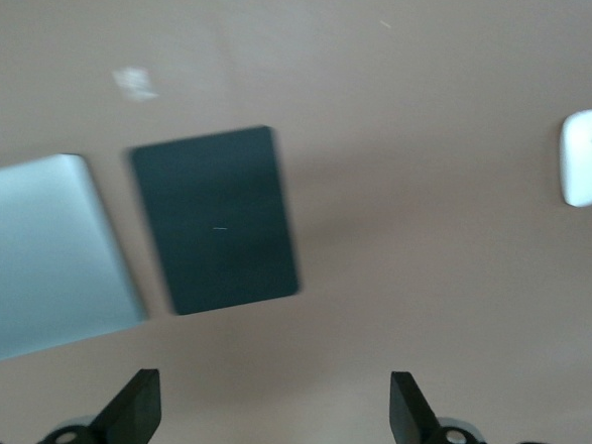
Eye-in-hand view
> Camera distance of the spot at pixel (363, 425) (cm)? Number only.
55.8
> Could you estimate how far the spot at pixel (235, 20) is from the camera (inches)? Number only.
15.7
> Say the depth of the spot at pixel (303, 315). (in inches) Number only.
19.6
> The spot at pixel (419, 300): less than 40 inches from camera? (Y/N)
Y
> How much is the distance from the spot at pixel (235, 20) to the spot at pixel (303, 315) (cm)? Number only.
34.5
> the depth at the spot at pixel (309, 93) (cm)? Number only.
42.5
